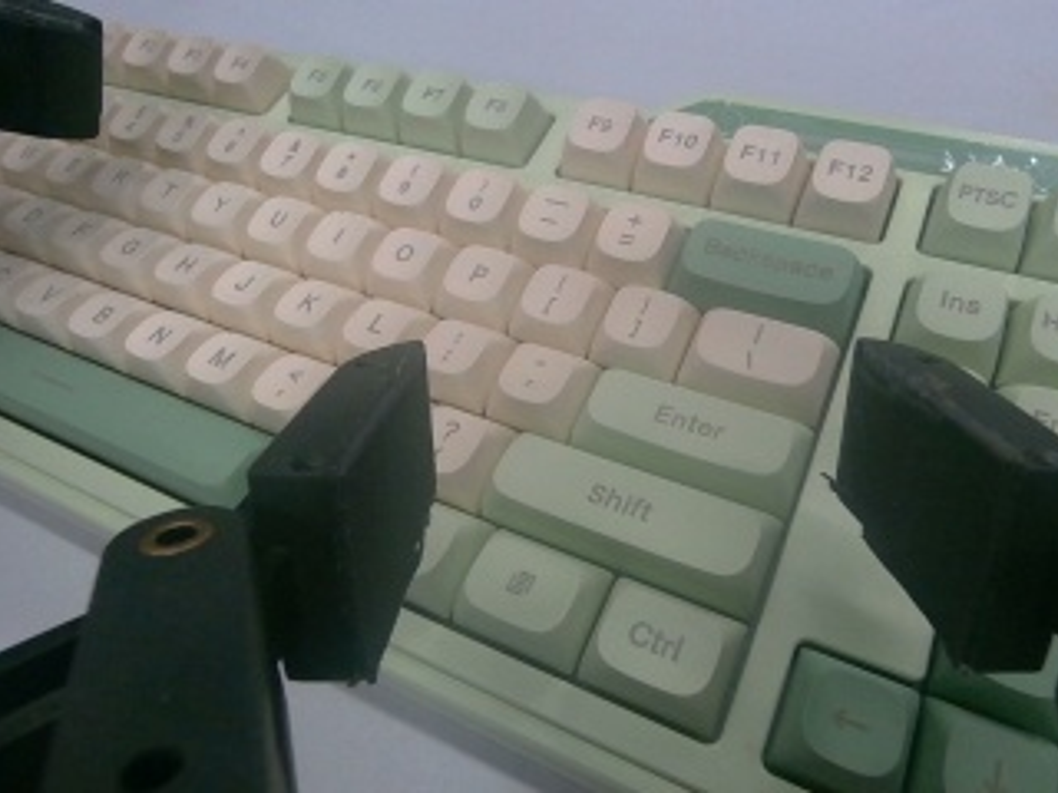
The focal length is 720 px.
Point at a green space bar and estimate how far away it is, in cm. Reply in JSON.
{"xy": [186, 451], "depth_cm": 14.2}
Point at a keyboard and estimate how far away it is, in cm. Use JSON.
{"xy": [639, 262], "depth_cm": 14.7}
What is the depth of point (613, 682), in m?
0.110
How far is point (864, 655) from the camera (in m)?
0.110
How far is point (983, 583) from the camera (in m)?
0.072
